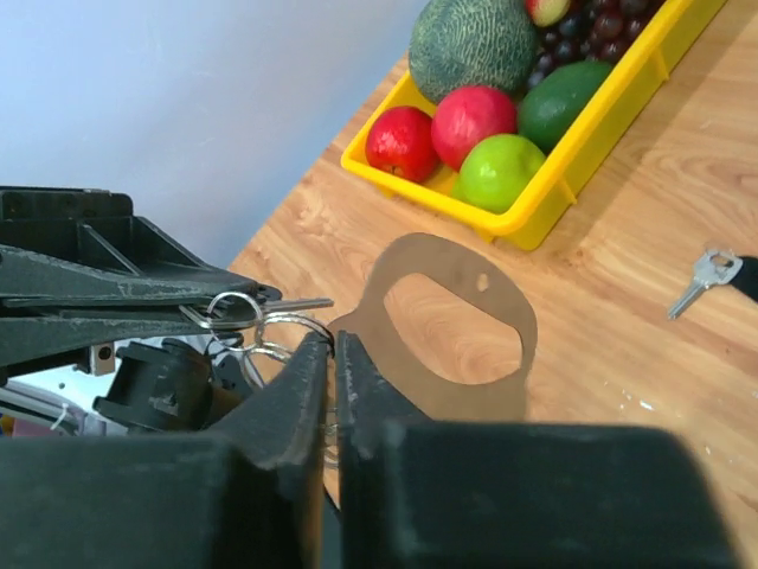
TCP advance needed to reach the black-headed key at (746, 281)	0.114m
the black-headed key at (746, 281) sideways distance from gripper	right: 0.256m
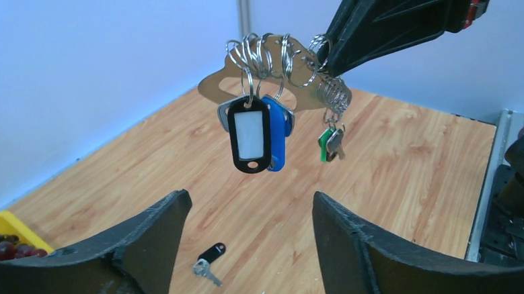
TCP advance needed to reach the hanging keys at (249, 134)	0.027m
